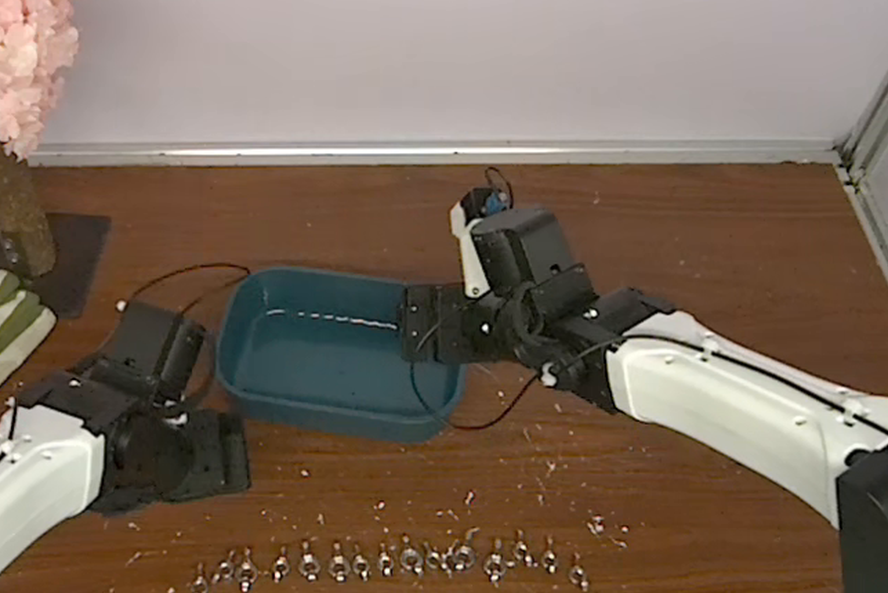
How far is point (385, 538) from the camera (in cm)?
91.9
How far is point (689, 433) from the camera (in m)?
0.617
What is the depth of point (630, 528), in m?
0.928
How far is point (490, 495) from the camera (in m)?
0.949
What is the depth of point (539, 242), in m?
0.712
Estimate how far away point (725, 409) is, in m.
0.577
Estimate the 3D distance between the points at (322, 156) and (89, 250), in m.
0.323
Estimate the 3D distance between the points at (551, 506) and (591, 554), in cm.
5.7
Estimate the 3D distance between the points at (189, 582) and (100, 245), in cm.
42.0
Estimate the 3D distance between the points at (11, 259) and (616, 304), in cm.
67.3
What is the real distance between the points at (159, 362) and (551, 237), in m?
0.294
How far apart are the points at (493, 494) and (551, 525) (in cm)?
6.0
